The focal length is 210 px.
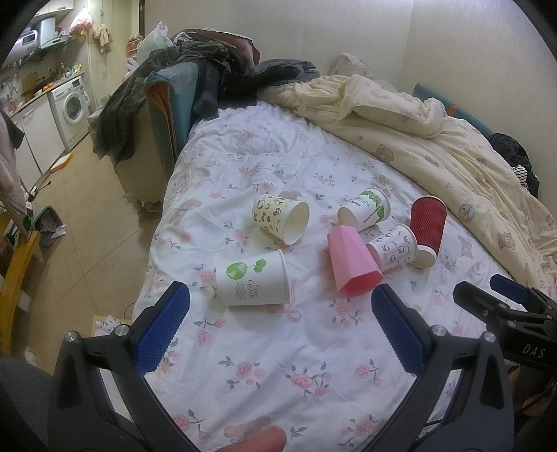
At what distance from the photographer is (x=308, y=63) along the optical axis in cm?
91.8

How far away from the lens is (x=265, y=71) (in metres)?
0.809

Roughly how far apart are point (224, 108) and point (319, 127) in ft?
1.154

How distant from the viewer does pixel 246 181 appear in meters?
0.428

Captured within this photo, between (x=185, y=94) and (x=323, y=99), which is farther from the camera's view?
(x=323, y=99)

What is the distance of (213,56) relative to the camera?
0.640 metres

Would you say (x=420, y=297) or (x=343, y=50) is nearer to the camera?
(x=420, y=297)

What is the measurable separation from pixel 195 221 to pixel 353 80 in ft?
2.167

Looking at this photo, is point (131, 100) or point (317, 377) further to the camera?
point (131, 100)

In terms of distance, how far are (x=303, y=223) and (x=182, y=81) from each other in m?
0.455

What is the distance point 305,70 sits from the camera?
0.918m

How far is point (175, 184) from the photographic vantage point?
43.0cm

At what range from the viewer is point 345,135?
60.0 cm

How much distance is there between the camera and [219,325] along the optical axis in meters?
0.237

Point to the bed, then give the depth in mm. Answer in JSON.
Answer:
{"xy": [279, 365], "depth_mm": 210}

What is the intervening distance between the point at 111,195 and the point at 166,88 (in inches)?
41.89

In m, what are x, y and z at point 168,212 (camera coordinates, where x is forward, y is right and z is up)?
(0.341, -0.196, 0.019)

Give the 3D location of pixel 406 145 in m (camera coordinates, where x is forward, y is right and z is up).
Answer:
(0.513, 0.366, 0.226)
